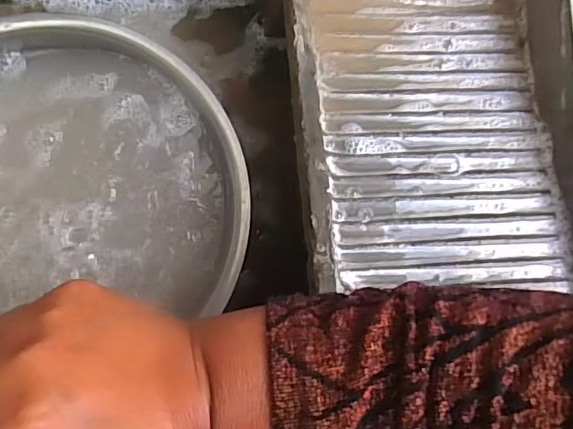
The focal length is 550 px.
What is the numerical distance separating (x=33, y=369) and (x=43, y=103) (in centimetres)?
40.9

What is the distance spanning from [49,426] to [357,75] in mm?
400

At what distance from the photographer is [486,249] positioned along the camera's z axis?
0.507 metres

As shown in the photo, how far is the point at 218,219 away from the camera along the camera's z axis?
1.881ft

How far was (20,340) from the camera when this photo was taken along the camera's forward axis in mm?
221

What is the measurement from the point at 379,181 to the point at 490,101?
5.41 inches

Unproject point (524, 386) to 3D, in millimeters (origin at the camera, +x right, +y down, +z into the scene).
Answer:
(94, 68, 236)

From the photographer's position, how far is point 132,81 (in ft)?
1.793

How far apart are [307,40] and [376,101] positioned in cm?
8.5

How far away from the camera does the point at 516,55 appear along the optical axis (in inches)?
21.50

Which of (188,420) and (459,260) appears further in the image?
(459,260)

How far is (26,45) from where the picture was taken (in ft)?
1.770

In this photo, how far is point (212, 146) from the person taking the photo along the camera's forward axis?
1.843ft

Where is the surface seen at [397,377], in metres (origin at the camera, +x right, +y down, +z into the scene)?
(0.045, 0.067, 0.240)

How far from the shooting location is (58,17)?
51.6 cm

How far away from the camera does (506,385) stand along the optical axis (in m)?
0.236

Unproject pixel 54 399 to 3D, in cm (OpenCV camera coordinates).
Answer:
(-8.8, 6.9, 20.6)

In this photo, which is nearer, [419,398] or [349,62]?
[419,398]

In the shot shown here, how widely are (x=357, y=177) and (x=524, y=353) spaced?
0.267 metres

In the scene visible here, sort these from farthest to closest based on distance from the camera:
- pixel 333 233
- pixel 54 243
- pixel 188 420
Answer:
1. pixel 54 243
2. pixel 333 233
3. pixel 188 420

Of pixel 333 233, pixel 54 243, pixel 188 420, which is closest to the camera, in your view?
pixel 188 420

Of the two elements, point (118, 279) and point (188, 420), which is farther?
point (118, 279)

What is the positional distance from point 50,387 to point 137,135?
377 mm
